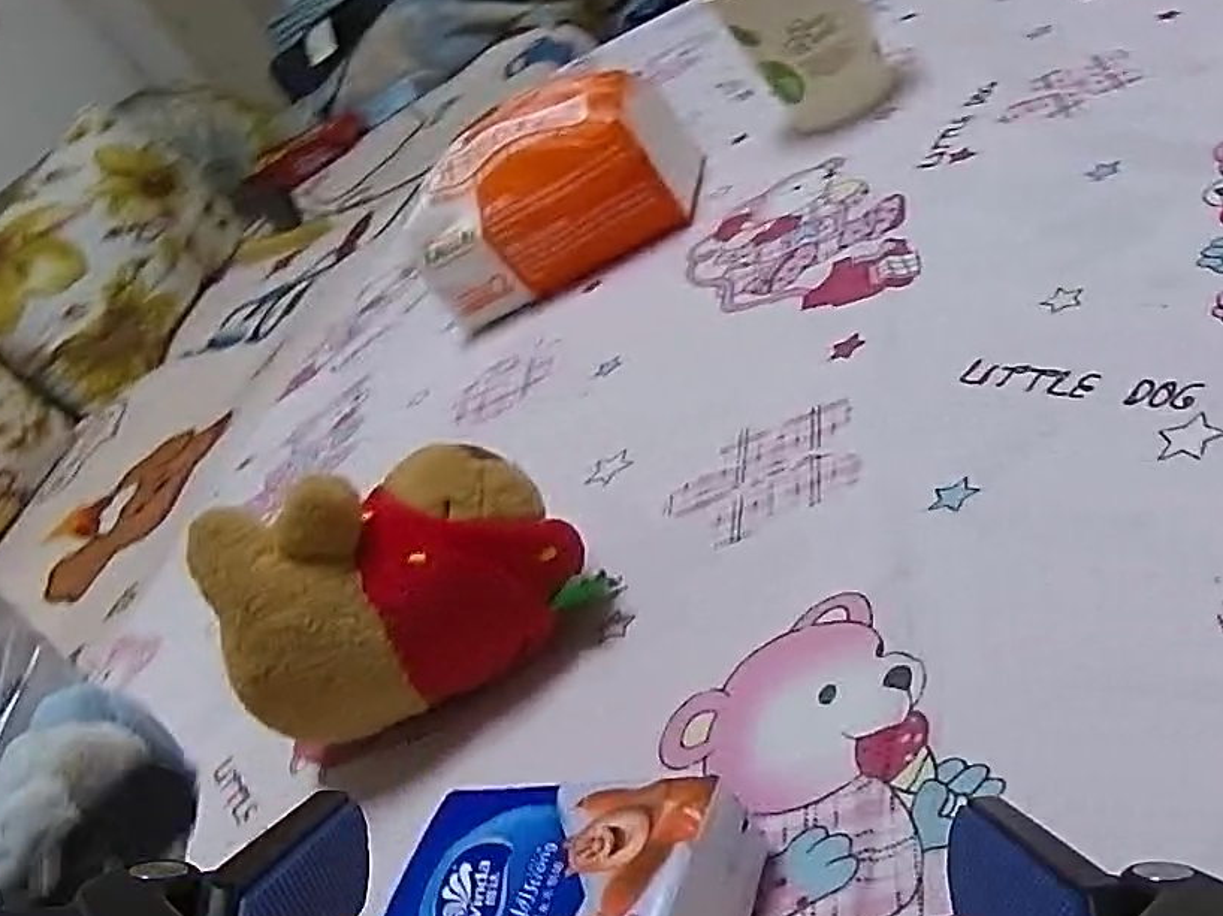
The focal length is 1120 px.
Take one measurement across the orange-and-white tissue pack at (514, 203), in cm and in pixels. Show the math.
Real size ≈ 12.1 cm
Edges: (414, 257), (678, 118)
Size in the image = √((678 − 414)² + (257 − 118)²) = 298 px
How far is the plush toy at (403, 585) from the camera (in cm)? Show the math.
Real size ≈ 4.8 cm
Edges: (371, 494), (444, 700)
Size in the image = √((444 − 371)² + (700 − 494)²) = 219 px
Distance from the camera = focal length × real size ÷ size in the image = 1120 × 4.8 ÷ 219 = 24.5 cm
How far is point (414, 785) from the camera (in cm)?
25.1
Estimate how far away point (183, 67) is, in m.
1.889
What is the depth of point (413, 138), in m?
1.454
